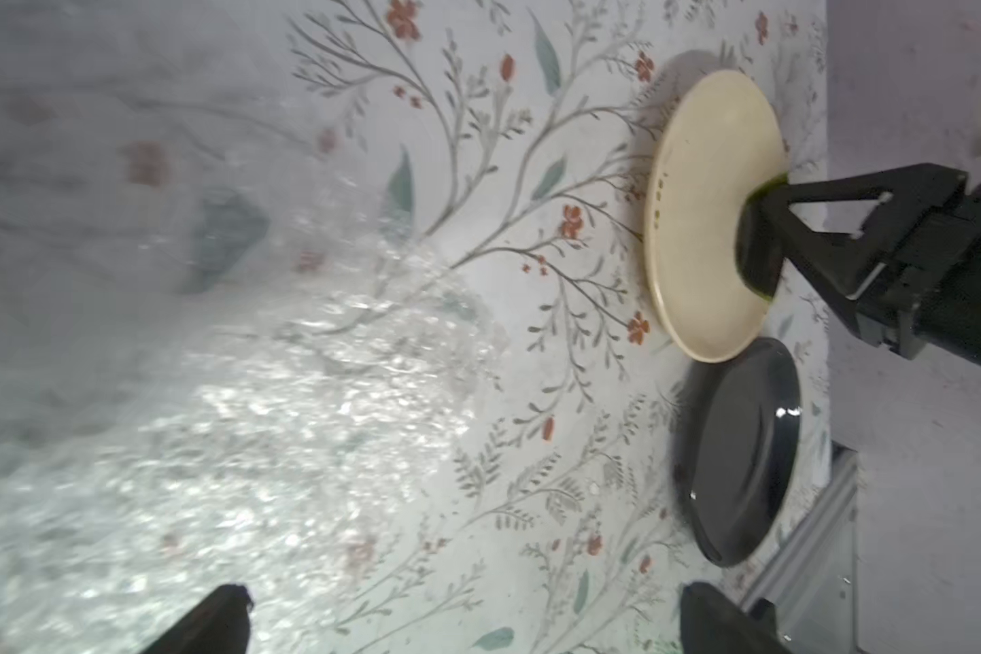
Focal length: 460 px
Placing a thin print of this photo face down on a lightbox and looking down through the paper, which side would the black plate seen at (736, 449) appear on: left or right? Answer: Left
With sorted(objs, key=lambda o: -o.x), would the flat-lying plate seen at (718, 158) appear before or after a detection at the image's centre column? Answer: Before
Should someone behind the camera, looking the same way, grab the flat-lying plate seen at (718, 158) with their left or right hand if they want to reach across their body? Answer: Left
